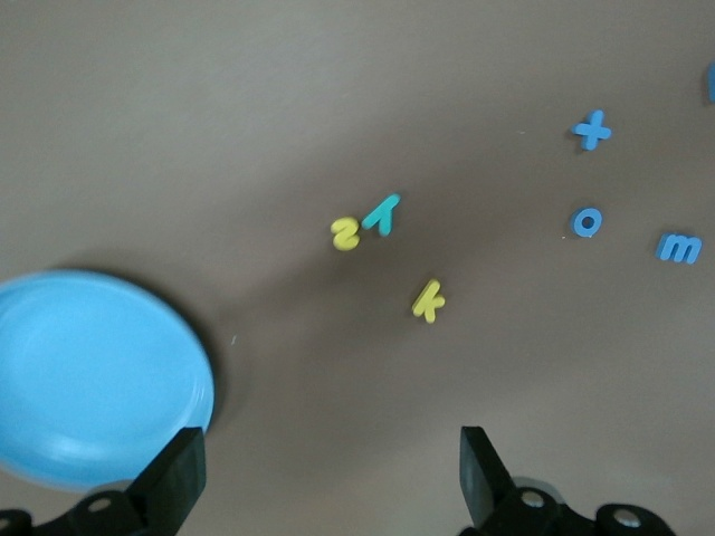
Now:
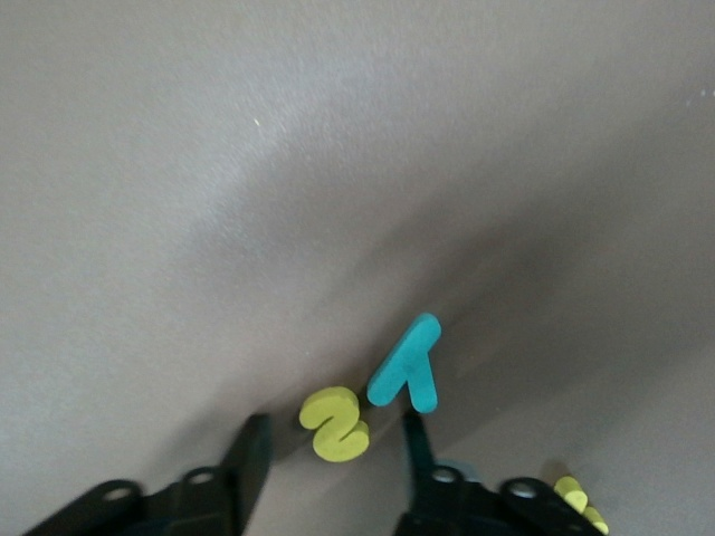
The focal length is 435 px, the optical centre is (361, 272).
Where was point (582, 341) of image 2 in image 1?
[452, 218]
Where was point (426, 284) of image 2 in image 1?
[396, 180]
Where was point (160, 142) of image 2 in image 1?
[300, 93]
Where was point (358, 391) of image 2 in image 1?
[358, 219]
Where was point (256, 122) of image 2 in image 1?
[343, 95]
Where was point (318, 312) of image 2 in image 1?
[349, 182]
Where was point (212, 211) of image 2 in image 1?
[315, 128]
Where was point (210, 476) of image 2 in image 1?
on the gripper
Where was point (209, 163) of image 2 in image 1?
[319, 107]
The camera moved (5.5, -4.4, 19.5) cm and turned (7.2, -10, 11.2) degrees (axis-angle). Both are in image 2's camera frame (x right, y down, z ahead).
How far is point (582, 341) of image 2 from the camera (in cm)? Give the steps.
Same point in image 1: (452, 218)
Lens distortion: small
Without the rotation = (452, 218) rotated by (-7.2, 10, -11.2) degrees = (526, 246)
Disparity in y = 246 - 341 = -95 px
Pixels from centre = 246 - 272 = -26 px
Depth = (focal length * move down - pixels from centre * move ahead) / disparity = (435 * (-4.4) - (-26) * 19.5) / (-95) = (-1914 - (-507)) / (-95) = -1407 / (-95) = 14.8 cm
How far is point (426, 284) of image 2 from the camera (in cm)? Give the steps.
Same point in image 1: (396, 180)
Lens distortion: small
Without the rotation = (396, 180) rotated by (-7.2, 10, -11.2) degrees = (459, 222)
Disparity in y = 222 - 284 = -62 px
Pixels from centre = 222 - 272 = -50 px
Depth = (focal length * move down - pixels from centre * move ahead) / disparity = (435 * (-4.4) - (-50) * 19.5) / (-62) = (-1914 - (-975)) / (-62) = -939 / (-62) = 15.1 cm
